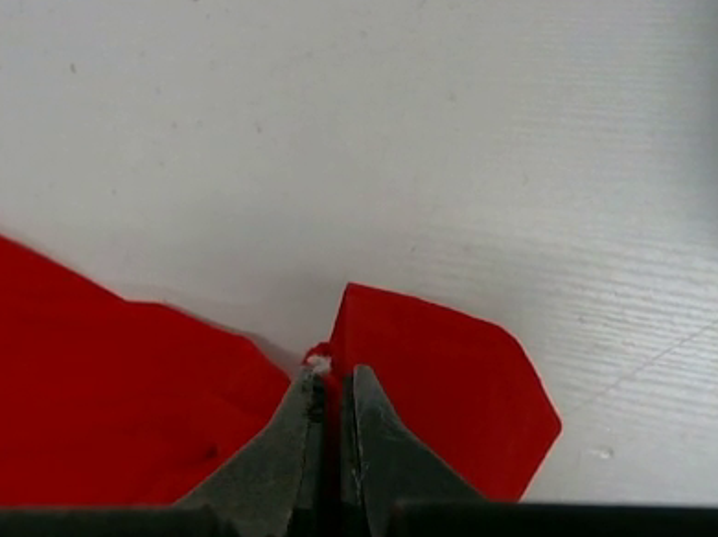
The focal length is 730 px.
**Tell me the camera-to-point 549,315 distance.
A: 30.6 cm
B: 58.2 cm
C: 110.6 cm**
A

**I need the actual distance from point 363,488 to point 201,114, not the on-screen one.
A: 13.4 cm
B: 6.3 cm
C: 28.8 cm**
C

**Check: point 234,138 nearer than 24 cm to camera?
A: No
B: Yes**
A

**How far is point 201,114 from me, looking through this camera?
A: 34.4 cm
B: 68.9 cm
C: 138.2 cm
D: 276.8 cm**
A

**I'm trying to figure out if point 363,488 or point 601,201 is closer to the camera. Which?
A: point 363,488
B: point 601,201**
A

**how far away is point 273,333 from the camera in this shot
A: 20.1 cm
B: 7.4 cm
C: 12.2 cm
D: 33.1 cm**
D

